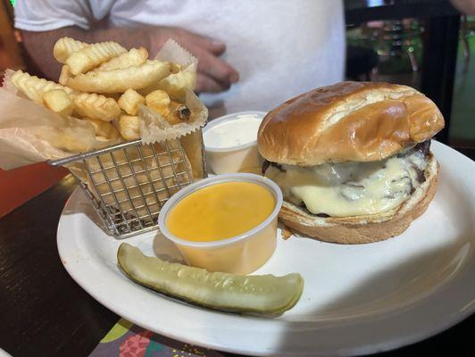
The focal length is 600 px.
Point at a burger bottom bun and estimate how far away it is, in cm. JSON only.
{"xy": [364, 223], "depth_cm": 37.1}
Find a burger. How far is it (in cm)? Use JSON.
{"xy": [352, 159], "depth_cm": 36.2}
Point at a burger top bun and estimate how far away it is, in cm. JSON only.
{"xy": [348, 123], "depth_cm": 36.4}
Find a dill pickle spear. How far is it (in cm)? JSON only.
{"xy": [212, 284], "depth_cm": 34.2}
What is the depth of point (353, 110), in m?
0.375
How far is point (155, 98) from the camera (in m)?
0.382
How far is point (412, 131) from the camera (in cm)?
37.1
